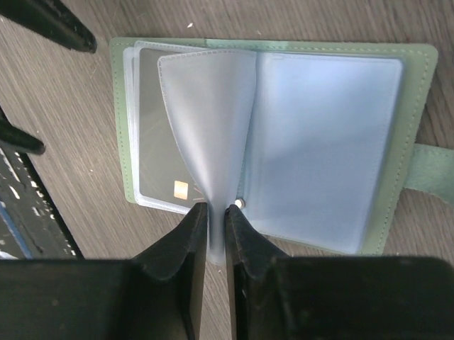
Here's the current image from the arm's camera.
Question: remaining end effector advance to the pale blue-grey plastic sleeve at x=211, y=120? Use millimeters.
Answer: 24 mm.

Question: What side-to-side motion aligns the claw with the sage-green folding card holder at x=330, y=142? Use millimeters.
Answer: Right: 54 mm.

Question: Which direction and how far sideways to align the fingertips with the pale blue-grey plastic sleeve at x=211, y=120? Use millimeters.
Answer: Left: 1 mm.

